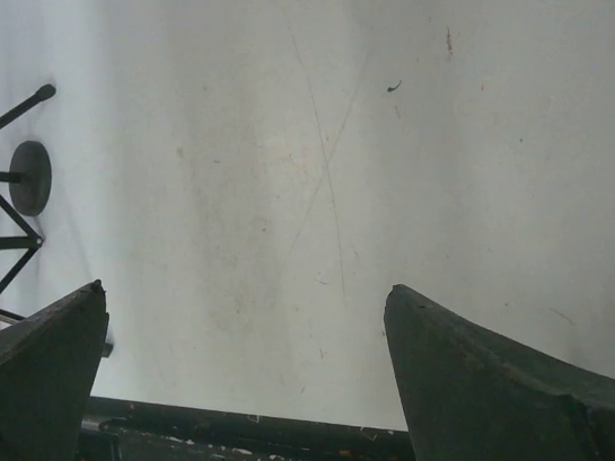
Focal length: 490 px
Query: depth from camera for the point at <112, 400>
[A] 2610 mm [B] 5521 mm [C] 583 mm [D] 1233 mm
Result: C
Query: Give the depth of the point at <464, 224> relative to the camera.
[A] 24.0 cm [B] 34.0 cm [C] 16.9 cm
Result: B
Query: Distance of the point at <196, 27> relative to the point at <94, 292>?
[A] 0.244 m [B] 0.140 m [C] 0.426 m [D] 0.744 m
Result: C
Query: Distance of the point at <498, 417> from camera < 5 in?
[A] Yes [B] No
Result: A
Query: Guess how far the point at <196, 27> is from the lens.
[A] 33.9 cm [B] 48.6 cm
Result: B
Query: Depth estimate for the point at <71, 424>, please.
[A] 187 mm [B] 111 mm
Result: B
